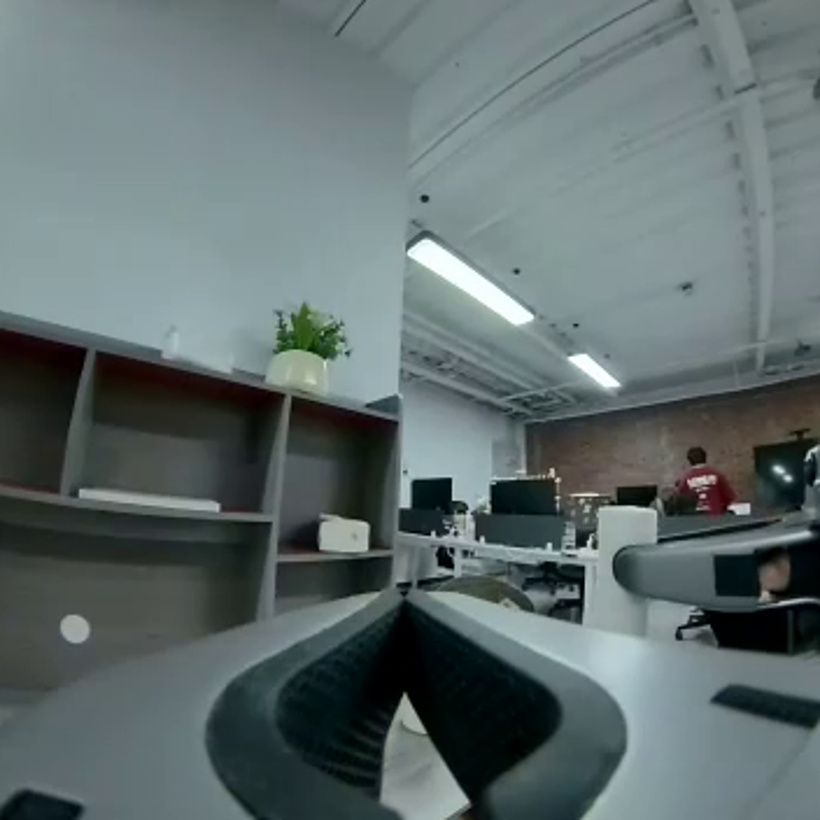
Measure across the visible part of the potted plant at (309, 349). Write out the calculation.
Physical size ≈ 13.8 cm
Endpoints: (301, 388), (317, 313)
Size in the image = sqrt((317 - 301)^2 + (388 - 313)^2) = 77 px
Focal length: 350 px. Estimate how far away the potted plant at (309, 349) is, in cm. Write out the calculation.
Distance from the camera = focal length * physical size / size in the image = 350 * 13.8 / 77 = 62.7 cm
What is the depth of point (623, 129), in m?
1.259
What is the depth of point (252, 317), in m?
0.670
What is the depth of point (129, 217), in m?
0.517
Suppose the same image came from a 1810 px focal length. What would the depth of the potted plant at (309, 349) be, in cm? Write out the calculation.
Distance from the camera = focal length * physical size / size in the image = 1810 * 13.8 / 77 = 324.4 cm
